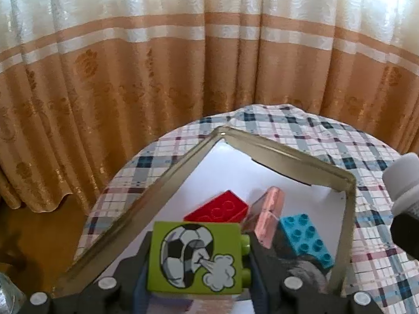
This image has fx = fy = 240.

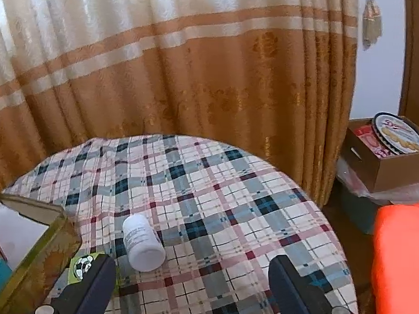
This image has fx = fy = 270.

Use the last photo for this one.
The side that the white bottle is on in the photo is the left.
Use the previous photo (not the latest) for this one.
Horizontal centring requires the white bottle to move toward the left.
